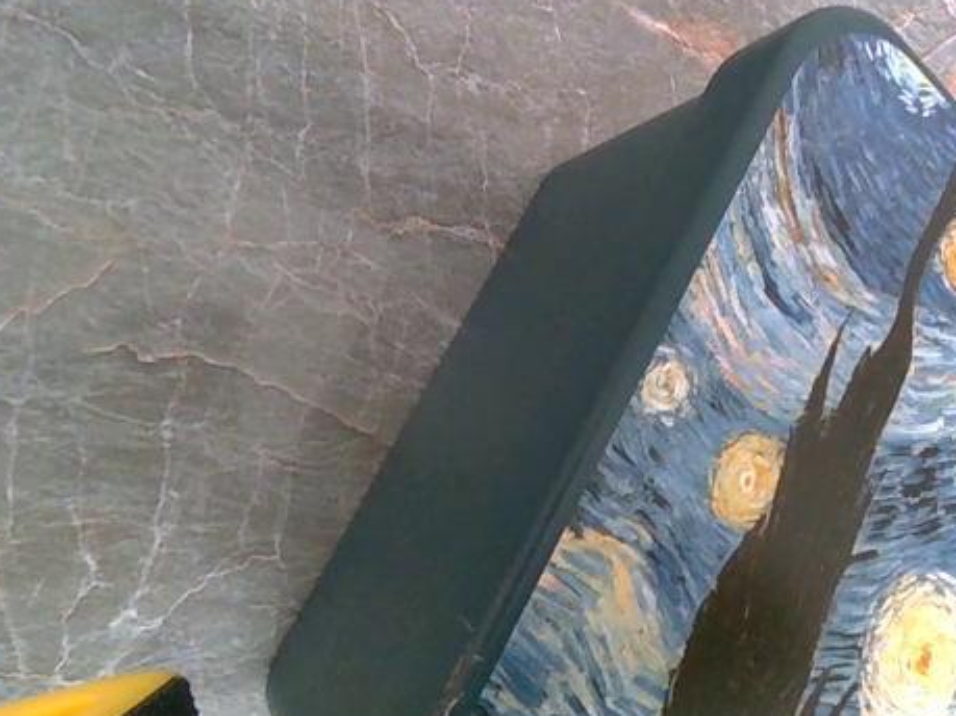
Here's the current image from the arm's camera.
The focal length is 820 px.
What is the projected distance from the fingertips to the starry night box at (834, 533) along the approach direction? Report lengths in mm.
17mm.
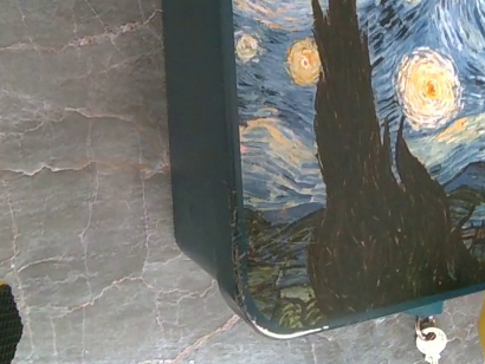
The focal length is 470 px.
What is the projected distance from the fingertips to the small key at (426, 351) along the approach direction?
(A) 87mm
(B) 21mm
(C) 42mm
(A)
